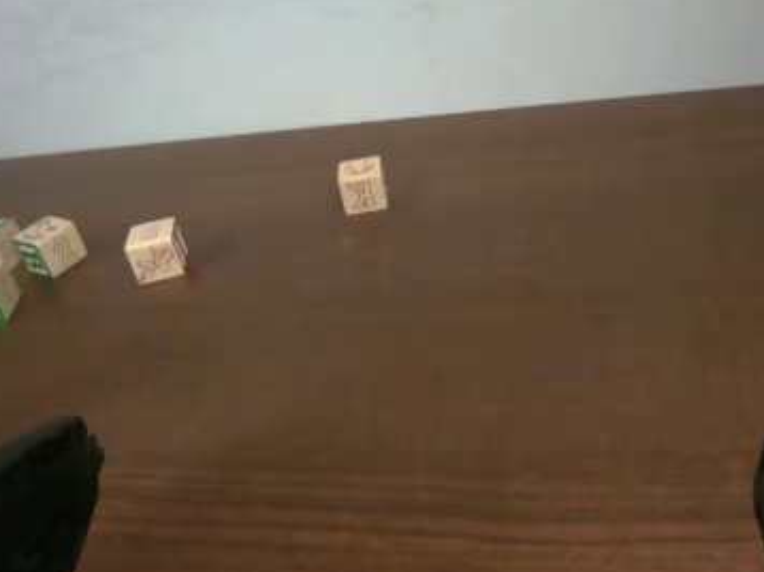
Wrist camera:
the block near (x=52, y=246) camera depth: 48 centimeters.
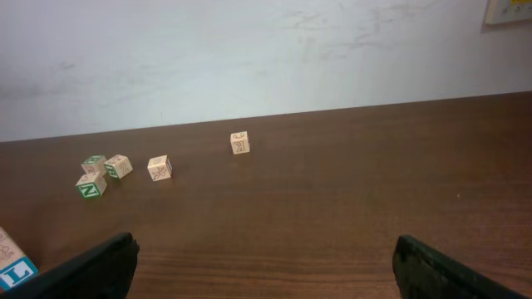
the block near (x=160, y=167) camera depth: 45 centimeters.
